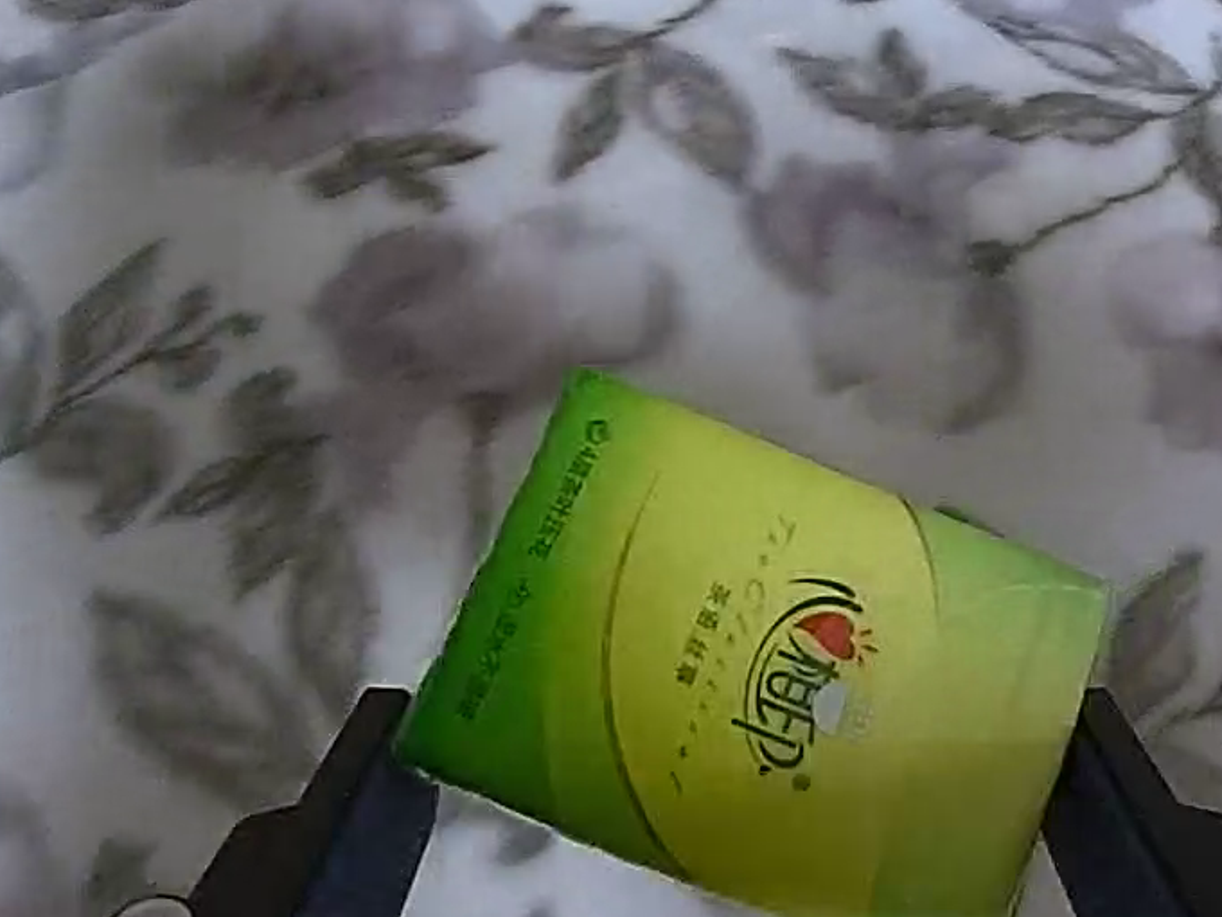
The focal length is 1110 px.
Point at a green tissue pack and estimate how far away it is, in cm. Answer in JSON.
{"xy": [755, 676], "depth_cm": 10.4}
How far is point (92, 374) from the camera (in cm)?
19.7
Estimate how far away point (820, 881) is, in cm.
9.9
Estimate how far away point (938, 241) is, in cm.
21.7
